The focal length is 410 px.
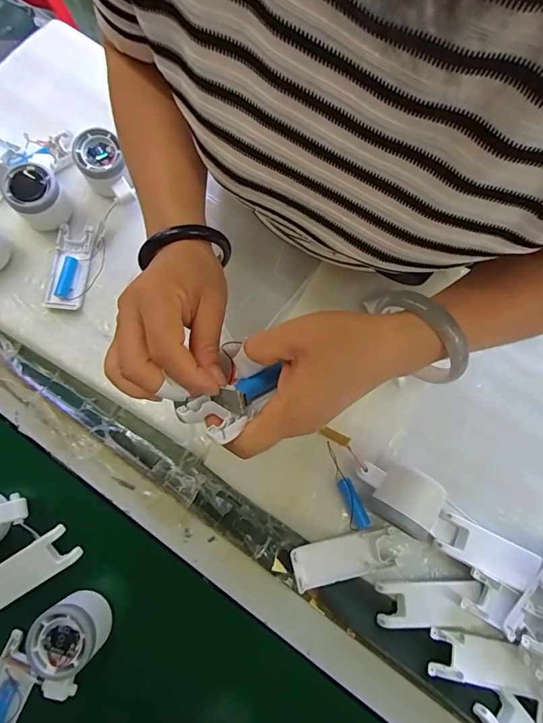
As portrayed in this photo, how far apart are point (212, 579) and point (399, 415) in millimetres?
258

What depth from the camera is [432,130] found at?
0.682ft

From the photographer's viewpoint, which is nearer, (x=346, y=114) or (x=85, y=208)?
(x=346, y=114)

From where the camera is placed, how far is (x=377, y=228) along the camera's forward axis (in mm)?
276

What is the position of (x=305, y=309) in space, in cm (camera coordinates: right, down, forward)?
(3.9, -6.0, 47.6)

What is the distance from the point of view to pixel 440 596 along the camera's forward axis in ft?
1.323

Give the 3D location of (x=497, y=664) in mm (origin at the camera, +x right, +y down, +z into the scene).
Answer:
(213, 286, 391)

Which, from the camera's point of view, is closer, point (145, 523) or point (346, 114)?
point (346, 114)

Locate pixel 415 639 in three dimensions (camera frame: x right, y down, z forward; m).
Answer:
(0.136, 0.263, 0.393)

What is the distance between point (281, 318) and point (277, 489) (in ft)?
0.620

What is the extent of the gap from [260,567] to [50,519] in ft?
0.802

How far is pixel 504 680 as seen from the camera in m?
0.388

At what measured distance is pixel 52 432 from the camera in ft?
1.465

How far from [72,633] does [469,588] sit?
0.371 metres

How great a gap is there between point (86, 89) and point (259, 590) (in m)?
0.676

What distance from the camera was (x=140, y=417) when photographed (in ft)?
1.468

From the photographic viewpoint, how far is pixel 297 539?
0.425 meters

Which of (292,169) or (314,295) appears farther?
(314,295)

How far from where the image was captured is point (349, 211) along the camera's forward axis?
10.95 inches

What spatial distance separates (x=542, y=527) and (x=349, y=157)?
1.361ft

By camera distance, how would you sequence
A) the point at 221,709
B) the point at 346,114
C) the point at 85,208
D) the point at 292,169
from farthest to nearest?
the point at 85,208, the point at 221,709, the point at 292,169, the point at 346,114

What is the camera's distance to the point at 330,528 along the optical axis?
42.0 centimetres

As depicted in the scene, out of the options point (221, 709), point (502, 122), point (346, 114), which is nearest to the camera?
point (502, 122)
